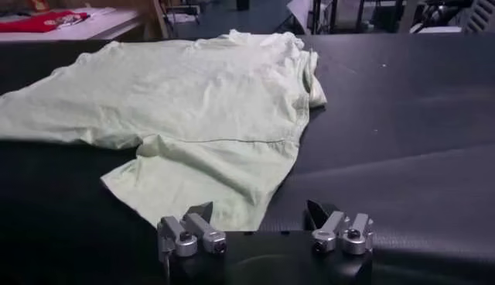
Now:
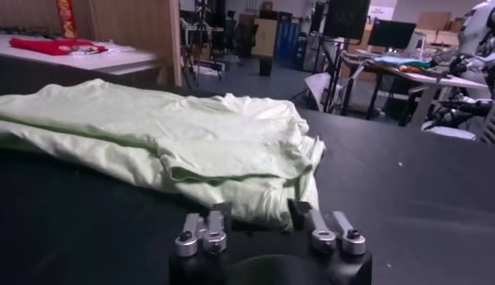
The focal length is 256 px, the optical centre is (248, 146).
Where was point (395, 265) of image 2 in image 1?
[382, 128]
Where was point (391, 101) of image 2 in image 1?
[379, 10]
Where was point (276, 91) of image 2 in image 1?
[258, 25]
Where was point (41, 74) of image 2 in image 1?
[50, 53]
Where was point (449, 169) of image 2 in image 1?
[424, 61]
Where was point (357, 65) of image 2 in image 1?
out of view
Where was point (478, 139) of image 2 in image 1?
[463, 30]
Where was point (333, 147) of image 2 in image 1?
[327, 63]
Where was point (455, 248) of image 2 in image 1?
[422, 112]
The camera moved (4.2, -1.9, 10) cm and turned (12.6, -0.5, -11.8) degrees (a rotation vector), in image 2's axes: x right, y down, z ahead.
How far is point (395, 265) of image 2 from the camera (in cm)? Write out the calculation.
Same point in image 1: (382, 128)
Lens distortion: small
Corrected for the turn = (382, 128) rotated by (-12.6, 0.5, 11.8) degrees = (383, 213)
Disparity in y = 213 - 265 = -52 px
Pixels from centre = 213 - 146 = 67 px
Depth = (focal length × move down - pixels from centre × move ahead) / disparity = (256 × (-1.9) - 67 × 10) / (-52) = (-486.4 - 670) / (-52) = -1156.4 / (-52) = 22.2 cm
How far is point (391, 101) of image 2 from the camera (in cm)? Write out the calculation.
Same point in image 1: (379, 10)
Lens distortion: small
Corrected for the turn = (379, 10) rotated by (-12.6, 0.5, 11.8) degrees = (390, 102)
Disparity in x = 390 - 391 = -1 px, too small to triangulate
Depth by eye ≈ 345.9 cm
